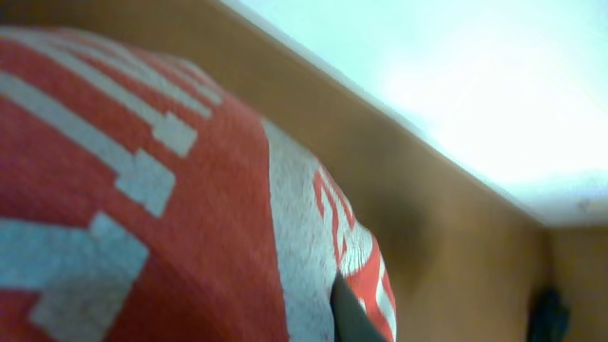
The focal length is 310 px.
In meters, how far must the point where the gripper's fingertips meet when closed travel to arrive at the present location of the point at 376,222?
0.416

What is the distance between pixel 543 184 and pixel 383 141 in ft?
1.607

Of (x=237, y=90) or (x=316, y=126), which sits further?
(x=316, y=126)

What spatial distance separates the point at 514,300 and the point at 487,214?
0.706 feet

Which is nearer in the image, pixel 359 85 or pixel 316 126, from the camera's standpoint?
pixel 316 126

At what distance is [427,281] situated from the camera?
0.540 meters

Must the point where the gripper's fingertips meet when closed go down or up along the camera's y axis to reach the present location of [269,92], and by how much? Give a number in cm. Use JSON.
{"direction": "up", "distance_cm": 14.0}

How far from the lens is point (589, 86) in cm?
44.1

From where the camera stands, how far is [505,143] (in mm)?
602

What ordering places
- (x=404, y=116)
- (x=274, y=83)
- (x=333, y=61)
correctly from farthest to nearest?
(x=404, y=116)
(x=333, y=61)
(x=274, y=83)

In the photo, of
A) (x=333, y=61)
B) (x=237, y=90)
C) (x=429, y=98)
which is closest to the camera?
(x=237, y=90)

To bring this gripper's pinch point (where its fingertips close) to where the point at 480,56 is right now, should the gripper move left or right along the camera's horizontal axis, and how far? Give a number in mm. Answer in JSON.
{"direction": "right", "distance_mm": 239}

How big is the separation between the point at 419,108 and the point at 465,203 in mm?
275

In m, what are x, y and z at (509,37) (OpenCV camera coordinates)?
(0.257, -0.169, 0.383)

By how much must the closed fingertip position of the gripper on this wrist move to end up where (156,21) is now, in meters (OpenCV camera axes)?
(-0.164, -0.201, 0.245)

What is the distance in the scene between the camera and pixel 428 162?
62.1 cm

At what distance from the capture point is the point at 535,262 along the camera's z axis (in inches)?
33.65

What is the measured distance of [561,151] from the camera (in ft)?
1.960

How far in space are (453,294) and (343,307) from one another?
24.36 inches

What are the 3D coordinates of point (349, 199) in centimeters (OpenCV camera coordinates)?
(6.6, 4.3, 46.5)

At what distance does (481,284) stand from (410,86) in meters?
0.457

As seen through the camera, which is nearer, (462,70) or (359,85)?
(462,70)

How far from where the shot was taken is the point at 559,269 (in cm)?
92.6

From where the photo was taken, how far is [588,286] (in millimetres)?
865

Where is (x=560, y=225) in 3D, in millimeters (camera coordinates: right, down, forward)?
(812, 172, 971)

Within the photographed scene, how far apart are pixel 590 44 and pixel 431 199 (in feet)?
1.069

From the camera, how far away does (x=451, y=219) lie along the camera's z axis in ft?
2.066
